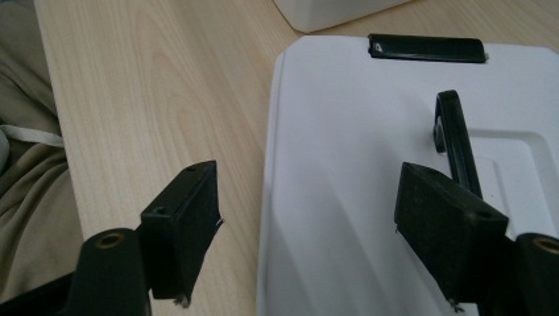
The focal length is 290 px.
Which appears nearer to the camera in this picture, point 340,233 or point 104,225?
point 340,233

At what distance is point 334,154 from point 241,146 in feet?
0.195

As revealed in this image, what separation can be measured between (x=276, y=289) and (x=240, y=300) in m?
0.033

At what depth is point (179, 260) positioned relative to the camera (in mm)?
69

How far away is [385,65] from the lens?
165 mm

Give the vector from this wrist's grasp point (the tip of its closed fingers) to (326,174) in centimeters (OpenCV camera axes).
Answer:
(1.4, 0.2, 2.9)

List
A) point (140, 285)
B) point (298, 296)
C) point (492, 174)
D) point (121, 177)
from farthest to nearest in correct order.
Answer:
point (121, 177) → point (492, 174) → point (298, 296) → point (140, 285)

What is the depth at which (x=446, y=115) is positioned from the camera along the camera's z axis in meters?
0.116

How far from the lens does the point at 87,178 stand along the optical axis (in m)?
0.168

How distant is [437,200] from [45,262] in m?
0.277

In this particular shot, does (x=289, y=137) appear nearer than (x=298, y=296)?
No

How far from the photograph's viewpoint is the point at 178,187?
0.264ft

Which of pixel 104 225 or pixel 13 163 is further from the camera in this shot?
pixel 13 163

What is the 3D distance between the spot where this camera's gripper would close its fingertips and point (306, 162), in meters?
0.032

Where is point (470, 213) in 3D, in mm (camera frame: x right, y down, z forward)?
(45, 13, 67)

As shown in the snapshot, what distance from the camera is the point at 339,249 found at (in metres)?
0.129

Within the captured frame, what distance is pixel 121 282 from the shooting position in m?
0.054

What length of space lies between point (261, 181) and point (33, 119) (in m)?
0.266

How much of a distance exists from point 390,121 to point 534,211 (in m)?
0.082

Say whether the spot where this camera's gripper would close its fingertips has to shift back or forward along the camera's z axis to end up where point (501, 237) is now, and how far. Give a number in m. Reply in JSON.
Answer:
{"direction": "back", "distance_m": 0.047}

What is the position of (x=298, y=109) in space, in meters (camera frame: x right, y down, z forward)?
(0.011, -0.026, 0.155)

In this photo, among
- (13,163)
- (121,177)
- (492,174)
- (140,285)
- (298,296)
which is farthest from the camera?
(13,163)

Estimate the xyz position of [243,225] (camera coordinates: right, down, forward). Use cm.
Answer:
(-2.0, 3.8, 15.9)

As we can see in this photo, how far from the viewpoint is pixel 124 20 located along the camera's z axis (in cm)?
21.2

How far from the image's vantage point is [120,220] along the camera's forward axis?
0.159 m

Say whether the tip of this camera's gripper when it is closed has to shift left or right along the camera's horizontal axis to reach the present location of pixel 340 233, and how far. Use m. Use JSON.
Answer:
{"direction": "right", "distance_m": 0.020}

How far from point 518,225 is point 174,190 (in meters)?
0.158
